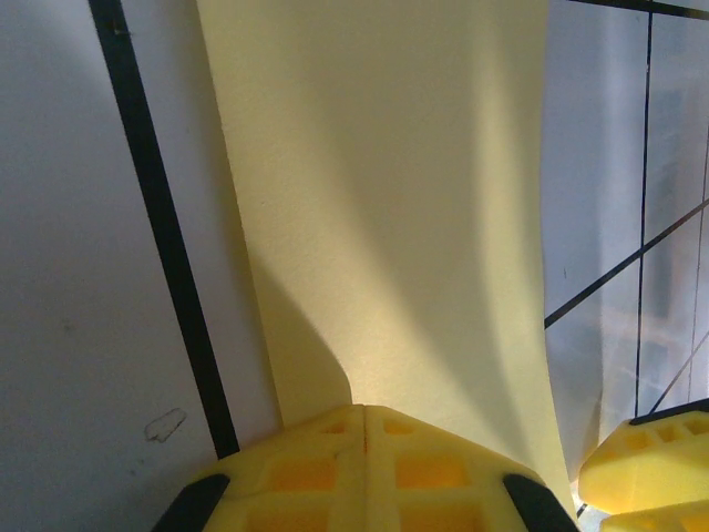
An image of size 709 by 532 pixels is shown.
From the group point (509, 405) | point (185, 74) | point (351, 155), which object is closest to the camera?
point (185, 74)

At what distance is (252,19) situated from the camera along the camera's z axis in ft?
0.224

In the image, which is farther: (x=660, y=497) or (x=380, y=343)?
(x=660, y=497)

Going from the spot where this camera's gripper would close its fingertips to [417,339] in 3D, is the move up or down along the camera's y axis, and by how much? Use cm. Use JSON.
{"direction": "up", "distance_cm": 1.7}

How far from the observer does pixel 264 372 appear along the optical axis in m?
0.079

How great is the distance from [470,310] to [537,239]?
1.48 inches

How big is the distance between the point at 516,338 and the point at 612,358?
0.086m

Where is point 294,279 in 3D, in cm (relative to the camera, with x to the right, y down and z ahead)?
(-1.1, 0.2, 7.9)

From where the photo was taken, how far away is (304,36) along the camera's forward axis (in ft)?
0.245

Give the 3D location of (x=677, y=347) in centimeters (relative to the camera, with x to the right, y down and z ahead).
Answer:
(19.5, 4.7, 26.0)

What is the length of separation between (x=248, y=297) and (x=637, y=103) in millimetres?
181

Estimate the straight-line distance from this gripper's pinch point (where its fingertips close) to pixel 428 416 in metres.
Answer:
0.026

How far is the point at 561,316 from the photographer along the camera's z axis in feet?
0.503

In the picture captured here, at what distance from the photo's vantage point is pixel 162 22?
0.061 m

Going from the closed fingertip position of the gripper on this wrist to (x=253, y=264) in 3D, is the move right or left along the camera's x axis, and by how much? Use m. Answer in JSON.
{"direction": "left", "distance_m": 0.018}

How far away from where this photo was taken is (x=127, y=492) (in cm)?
6.6

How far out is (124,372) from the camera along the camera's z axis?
6.3cm

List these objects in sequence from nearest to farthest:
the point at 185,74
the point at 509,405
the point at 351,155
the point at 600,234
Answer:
1. the point at 185,74
2. the point at 351,155
3. the point at 509,405
4. the point at 600,234

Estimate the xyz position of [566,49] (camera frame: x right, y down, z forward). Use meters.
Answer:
(0.066, -0.067, 0.133)

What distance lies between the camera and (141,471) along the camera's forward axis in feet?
0.219

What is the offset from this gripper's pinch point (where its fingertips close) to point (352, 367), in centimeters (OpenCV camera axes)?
(-0.1, -1.3, -0.2)

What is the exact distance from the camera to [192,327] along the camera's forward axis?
6.9cm

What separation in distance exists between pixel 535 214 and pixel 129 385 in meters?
0.117

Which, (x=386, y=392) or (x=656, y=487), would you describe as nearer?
(x=386, y=392)

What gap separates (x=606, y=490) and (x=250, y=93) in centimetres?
19.8

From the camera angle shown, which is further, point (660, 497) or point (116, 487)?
point (660, 497)

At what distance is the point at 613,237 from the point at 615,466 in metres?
0.091
